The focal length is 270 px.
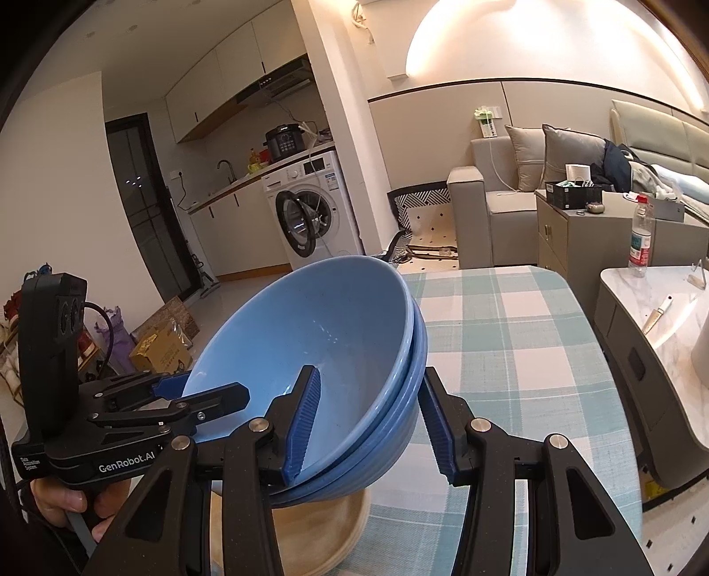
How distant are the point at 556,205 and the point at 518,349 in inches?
25.06

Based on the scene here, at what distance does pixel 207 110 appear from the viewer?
1653 mm

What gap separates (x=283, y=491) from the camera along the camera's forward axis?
0.077 meters

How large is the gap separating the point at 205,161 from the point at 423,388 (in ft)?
10.819

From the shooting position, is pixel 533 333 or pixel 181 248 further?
pixel 181 248

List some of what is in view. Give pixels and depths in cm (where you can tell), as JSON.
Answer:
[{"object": "marble side counter", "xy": [665, 319]}, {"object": "beige plate", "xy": [346, 527], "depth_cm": 17.2}]

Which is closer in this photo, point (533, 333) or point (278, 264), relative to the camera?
point (533, 333)

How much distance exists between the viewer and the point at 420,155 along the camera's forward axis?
71.08 inches

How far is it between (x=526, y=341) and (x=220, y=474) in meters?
0.382

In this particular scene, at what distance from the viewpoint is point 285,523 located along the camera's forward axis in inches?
7.20

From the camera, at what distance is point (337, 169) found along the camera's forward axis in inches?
60.93

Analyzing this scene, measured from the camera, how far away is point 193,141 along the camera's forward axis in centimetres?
210.6

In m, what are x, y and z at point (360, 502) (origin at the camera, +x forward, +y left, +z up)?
(0.189, 0.006, -0.169)

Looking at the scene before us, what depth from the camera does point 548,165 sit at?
1122mm

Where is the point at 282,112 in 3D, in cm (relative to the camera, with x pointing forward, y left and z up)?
(186.9, 74.8, 172.4)

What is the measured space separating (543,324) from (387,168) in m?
1.960

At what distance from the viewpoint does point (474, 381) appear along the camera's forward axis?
0.307 m

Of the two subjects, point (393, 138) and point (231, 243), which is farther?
point (231, 243)
